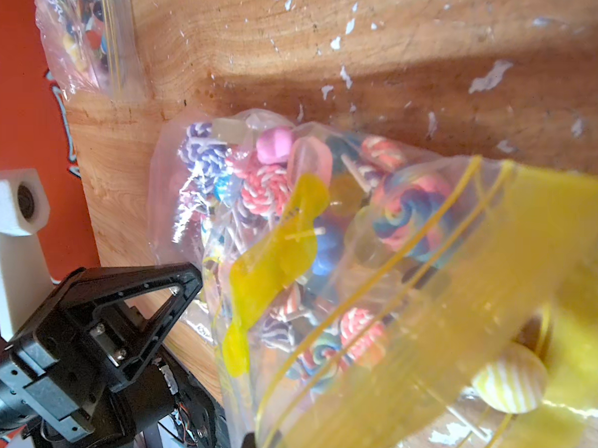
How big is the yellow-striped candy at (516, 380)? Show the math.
Physical size ≈ 2.0 cm
Opposite edges: (491, 406), (538, 359)
Apparent size = √((538 - 491)² + (406 - 359)²) = 66 px
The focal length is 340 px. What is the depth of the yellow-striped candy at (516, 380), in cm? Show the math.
Distance from the camera = focal length · physical size / apparent size = 340 · 2.0 / 66 = 10.3 cm
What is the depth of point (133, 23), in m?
0.27
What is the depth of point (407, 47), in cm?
12.0
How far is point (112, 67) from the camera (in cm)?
28.7
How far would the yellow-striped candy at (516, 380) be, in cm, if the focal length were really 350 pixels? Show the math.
Distance from the camera = focal length · physical size / apparent size = 350 · 2.0 / 66 = 10.6 cm
